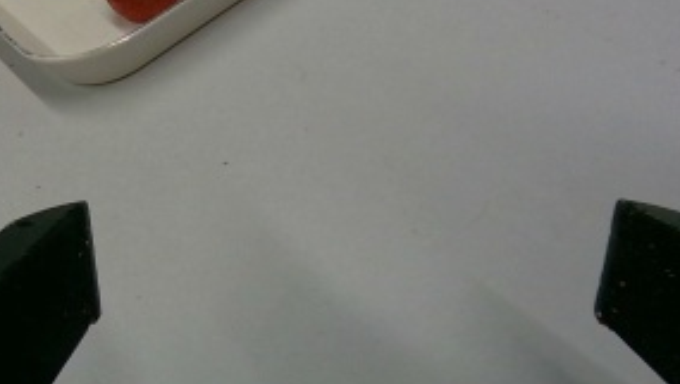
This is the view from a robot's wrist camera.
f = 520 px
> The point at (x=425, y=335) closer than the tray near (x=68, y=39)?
Yes.
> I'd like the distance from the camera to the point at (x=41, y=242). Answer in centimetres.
Around 7.2 cm.
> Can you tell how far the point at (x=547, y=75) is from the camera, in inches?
Around 6.7 in.
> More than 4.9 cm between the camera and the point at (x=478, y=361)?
Yes.
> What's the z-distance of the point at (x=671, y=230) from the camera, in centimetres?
Around 7.8 cm.
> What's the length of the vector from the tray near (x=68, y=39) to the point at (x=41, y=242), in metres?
Around 0.163 m.
